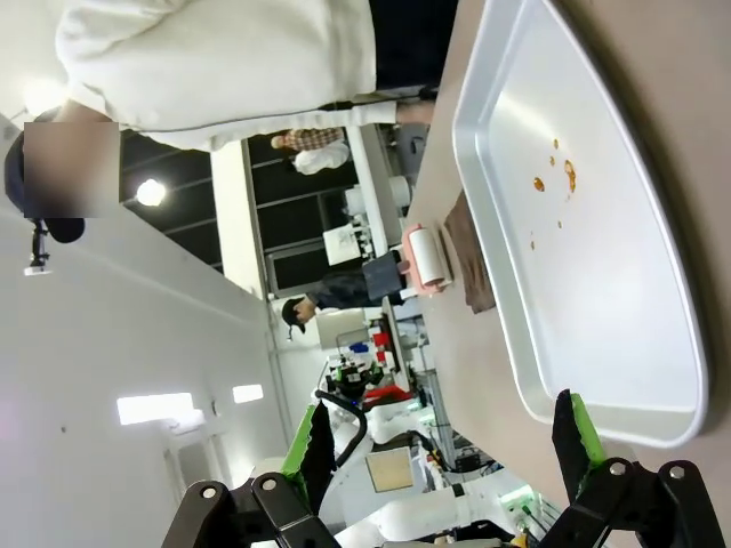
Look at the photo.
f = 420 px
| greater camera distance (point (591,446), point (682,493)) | point (591,446) |
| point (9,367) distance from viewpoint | 142 centimeters |
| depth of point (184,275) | 388 centimeters |
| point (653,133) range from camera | 18 centimeters |
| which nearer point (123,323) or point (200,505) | point (200,505) |
